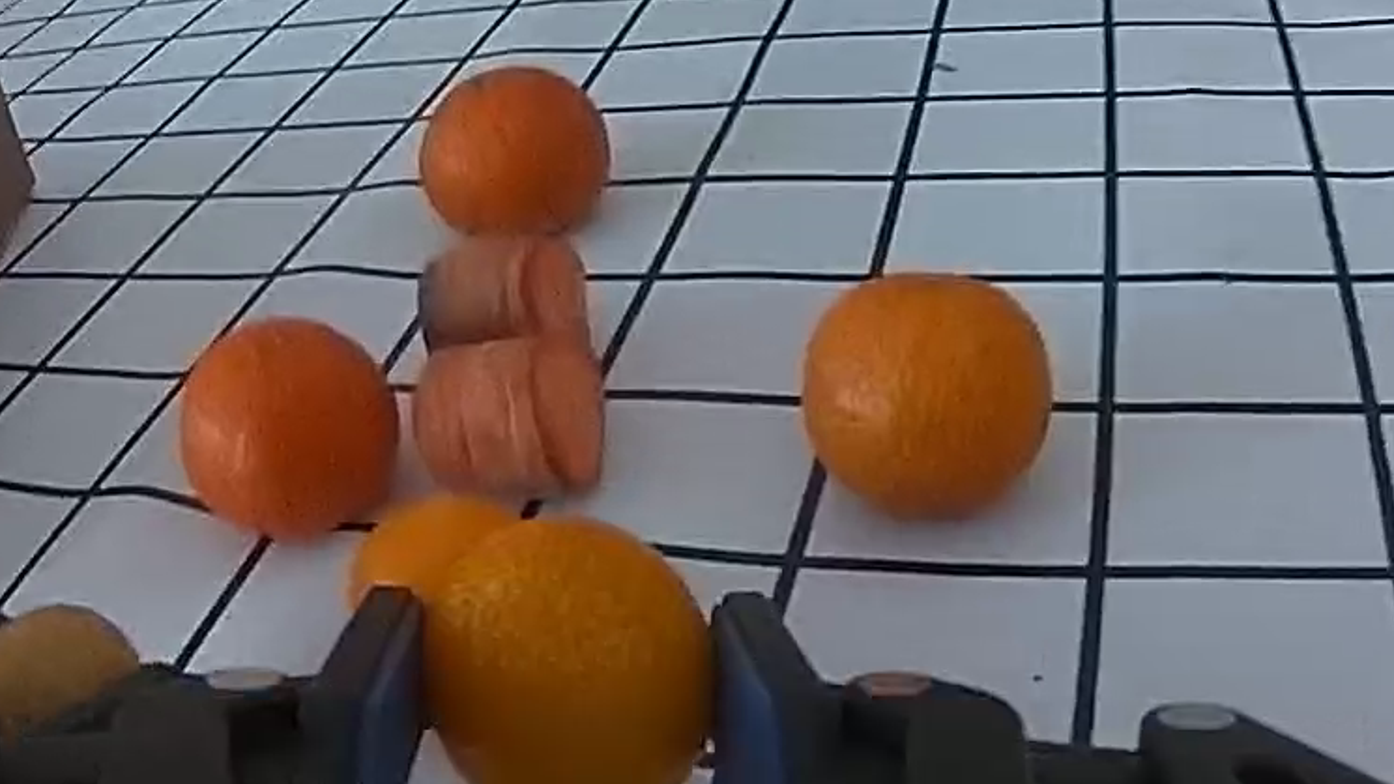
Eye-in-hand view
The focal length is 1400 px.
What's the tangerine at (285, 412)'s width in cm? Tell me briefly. Probably around 3.8 centimeters.
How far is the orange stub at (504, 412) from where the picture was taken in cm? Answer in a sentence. I'd estimate 22.6 centimeters.
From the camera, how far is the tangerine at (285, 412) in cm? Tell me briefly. Roughly 23.0 centimeters from the viewpoint.
